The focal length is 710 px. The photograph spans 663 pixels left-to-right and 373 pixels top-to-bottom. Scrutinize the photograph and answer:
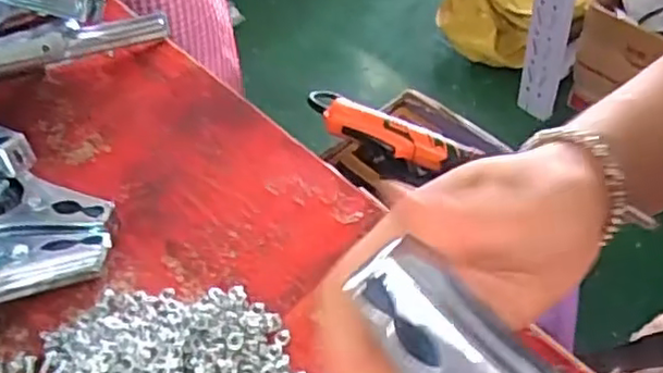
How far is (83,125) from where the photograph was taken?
19.59 inches

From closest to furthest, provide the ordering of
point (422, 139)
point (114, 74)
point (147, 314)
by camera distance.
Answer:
point (147, 314) → point (114, 74) → point (422, 139)

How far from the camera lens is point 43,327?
15.51 inches

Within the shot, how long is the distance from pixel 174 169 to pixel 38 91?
13.4 cm

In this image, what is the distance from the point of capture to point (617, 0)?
4.669 ft

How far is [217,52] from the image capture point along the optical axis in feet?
2.825

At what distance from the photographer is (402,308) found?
194 millimetres

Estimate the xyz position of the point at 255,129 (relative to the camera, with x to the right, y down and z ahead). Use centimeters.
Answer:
(-4.9, -3.9, 47.7)

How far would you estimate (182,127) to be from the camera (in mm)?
492

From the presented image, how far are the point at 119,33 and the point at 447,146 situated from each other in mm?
385

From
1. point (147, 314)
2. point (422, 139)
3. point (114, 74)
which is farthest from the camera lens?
point (422, 139)

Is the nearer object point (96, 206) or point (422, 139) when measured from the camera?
point (96, 206)

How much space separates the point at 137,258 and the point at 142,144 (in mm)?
94

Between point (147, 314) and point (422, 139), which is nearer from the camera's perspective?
point (147, 314)

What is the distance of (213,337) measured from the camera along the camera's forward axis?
0.367m

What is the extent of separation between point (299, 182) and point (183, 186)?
73 mm

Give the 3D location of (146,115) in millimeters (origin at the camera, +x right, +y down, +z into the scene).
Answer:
(-126, -50, 503)

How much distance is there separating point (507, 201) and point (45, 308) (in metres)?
0.277

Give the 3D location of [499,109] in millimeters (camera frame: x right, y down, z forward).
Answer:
(403, -187, 1662)

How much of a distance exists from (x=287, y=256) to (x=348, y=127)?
1.361 ft

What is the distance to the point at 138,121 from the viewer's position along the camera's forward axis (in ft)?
1.637

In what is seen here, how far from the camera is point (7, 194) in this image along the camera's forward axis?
439 millimetres
